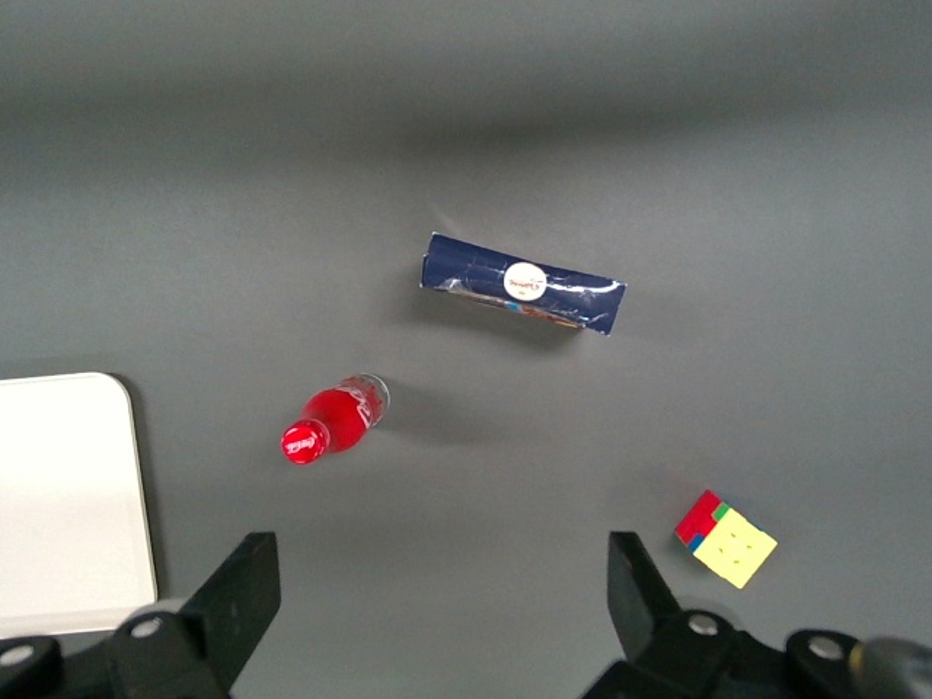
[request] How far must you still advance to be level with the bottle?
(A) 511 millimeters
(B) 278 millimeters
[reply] B
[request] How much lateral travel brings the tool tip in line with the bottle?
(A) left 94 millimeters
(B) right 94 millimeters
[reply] A
